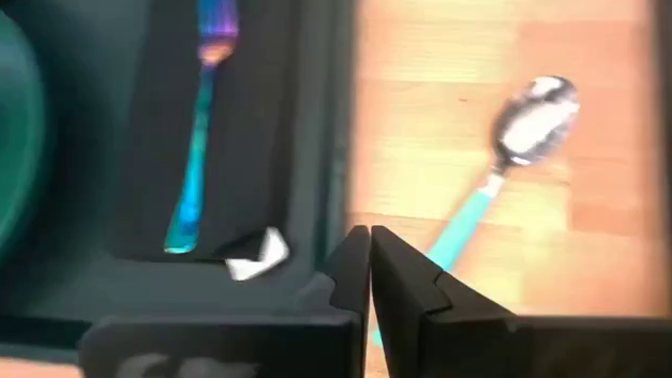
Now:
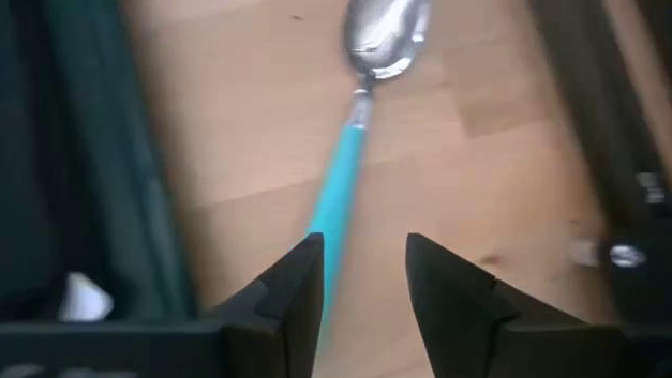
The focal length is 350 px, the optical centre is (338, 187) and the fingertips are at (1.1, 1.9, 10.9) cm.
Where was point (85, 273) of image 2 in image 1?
[277, 228]
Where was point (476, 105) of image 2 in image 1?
[586, 206]
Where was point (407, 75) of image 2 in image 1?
[537, 167]
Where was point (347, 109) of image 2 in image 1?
[482, 178]
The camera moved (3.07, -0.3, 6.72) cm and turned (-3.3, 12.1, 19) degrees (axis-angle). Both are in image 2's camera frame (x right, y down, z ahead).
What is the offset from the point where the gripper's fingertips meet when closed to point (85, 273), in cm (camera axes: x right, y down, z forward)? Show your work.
Match in image 1: (277, 228)
Lens distortion: small
Corrected for the turn = (277, 228) rotated by (3.3, -12.1, -19) degrees = (213, 241)
Disparity in x = 213 − 85 = 128 px
Pixels from centre = 213 − 338 = -125 px
Depth = (focal length × move right − pixels from centre × move ahead) ÷ disparity = (350 × 3.07 − (-125) × 6.72) ÷ 128 = (1074.5 − (-840)) ÷ 128 = 1914.5 ÷ 128 = 15.0 cm
Right of the camera = (x − centre x) × depth ÷ focal length = (85 − 338) × 15.0 ÷ 350 = -10.8 cm
Down from the camera = (y − centre y) × depth ÷ focal length = (273 − 187) × 15.0 ÷ 350 = 3.7 cm
From the fingertips = (right, down, depth) − fingertips = (-10.8, 3.7, 15.0) − (1.1, 1.9, 10.9) = (-11.9, 1.8, 4.1) cm
Between the fingers? no
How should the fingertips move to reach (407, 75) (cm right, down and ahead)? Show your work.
Match in image 1: (537, 167)
Lens distortion: small
Corrected for the turn = (537, 167) rotated by (3.3, -12.1, -19) degrees = (432, 102)
Disparity in y = 102 − 75 = 27 px
Pixels from centre = 102 − 187 = -85 px
Depth = (focal length × move down − pixels from centre × move ahead) ÷ disparity = (350 × (-0.3) − (-85) × 6.72) ÷ 27 = (-105 − (-571.2)) ÷ 27 = 466.2 ÷ 27 = 17.3 cm
Right of the camera = (x − centre x) × depth ÷ focal length = (407 − 338) × 17.3 ÷ 350 = 3.4 cm
Down from the camera = (y − centre y) × depth ÷ focal length = (75 − 187) × 17.3 ÷ 350 = -5.5 cm
From the fingertips = (right, down, depth) − fingertips = (3.4, -5.5, 17.3) − (1.1, 1.9, 10.9) = (2.3, -7.4, 6.4) cm
Between the fingers? no
